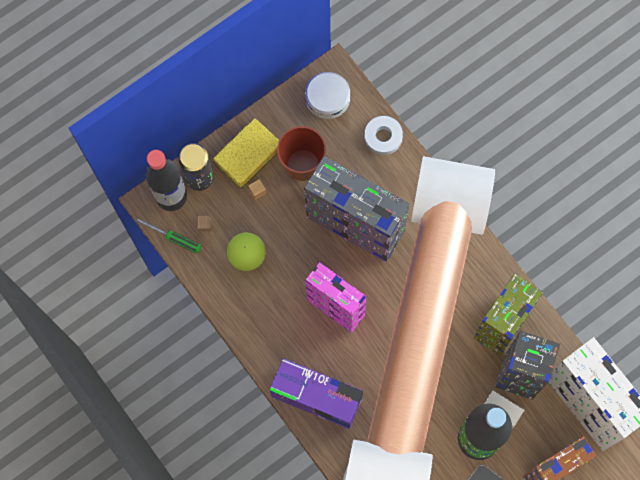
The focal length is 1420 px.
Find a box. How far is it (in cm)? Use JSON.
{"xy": [562, 462], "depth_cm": 235.3}
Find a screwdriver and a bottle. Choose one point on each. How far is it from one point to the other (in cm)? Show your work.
Screwdriver: at (176, 238), depth ≈ 262.4 cm
Bottle: at (484, 431), depth ≈ 231.7 cm
Gap in the image plane ≈ 62.2 cm
Depth gap = 262.4 - 231.7 = 30.7 cm
Total distance = sqrt(gap in the image plane^2 + depth gap^2) = sqrt(62.2^2 + 30.7^2) = 69.4 cm
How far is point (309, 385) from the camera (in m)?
2.48
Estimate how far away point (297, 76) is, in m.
2.72
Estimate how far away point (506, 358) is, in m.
2.51
